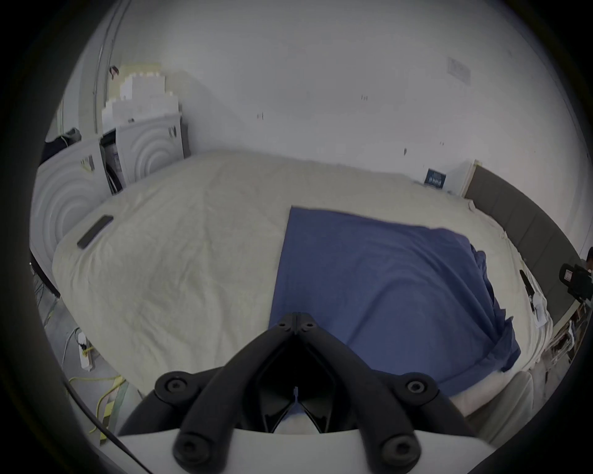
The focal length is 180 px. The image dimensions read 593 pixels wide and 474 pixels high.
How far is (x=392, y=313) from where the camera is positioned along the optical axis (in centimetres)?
25.3

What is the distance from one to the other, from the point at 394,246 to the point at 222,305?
1.283 ft

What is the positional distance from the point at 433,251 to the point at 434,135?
101.9 cm

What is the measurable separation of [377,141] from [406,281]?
39.32 inches

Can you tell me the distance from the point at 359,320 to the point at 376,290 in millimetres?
73

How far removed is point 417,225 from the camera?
18.30 inches

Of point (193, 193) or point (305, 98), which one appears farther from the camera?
point (305, 98)

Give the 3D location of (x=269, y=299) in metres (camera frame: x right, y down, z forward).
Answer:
(-0.043, 0.097, 0.263)

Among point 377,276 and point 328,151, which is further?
point 328,151

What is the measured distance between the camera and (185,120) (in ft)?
3.30

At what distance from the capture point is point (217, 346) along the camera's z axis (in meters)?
0.19

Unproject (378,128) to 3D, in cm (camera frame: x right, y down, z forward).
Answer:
(51.5, -69.1, 89.1)

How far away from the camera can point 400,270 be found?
1.079 feet

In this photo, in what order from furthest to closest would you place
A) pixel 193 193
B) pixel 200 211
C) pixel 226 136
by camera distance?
pixel 226 136, pixel 193 193, pixel 200 211

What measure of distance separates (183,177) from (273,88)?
2.611ft

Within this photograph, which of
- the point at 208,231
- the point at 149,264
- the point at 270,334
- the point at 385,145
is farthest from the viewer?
the point at 385,145

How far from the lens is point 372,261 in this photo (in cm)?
34.2

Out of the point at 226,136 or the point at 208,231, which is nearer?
the point at 208,231

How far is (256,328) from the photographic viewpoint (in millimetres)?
223

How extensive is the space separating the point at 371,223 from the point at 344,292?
9.80 inches

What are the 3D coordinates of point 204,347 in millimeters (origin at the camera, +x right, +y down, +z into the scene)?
(-126, 150, 188)

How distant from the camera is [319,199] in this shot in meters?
0.54

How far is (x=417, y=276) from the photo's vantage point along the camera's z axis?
31.7cm
